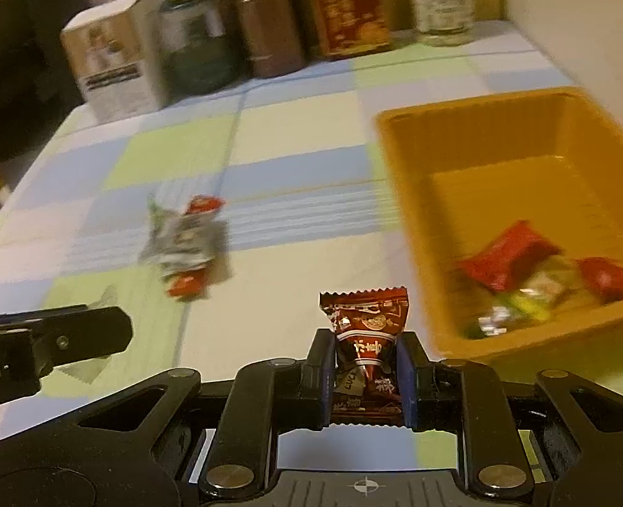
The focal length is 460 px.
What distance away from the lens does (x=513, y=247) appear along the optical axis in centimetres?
30.8

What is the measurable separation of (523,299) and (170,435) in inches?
11.12

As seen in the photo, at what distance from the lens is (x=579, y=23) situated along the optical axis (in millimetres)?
461

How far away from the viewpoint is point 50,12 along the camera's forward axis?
0.806 meters

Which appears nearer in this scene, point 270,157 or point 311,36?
point 270,157

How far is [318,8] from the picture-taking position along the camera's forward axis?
634 mm

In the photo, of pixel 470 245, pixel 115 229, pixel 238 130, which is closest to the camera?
pixel 470 245

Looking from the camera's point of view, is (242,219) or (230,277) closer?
(230,277)

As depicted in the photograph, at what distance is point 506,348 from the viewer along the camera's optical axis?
0.722 ft

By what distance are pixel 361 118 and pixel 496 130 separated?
0.618ft

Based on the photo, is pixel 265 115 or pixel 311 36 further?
pixel 311 36

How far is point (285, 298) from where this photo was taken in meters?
0.369

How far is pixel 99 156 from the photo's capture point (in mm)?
642

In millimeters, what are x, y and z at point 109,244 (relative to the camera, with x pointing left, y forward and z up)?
(223, 478, 8)

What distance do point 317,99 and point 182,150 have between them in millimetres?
195

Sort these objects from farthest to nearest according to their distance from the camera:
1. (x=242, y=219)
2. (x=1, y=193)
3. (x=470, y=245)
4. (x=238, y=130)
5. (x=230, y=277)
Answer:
(x=1, y=193)
(x=238, y=130)
(x=242, y=219)
(x=230, y=277)
(x=470, y=245)

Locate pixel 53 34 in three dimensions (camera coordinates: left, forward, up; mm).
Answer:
(578, 820, 461)

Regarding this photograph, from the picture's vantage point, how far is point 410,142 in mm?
418

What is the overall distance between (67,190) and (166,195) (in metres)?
0.191

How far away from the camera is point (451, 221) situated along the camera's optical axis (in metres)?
0.385

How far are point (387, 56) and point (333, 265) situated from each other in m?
0.433

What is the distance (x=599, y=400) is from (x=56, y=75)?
1.068 m

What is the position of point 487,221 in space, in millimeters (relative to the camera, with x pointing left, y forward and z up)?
(-150, 377, 26)
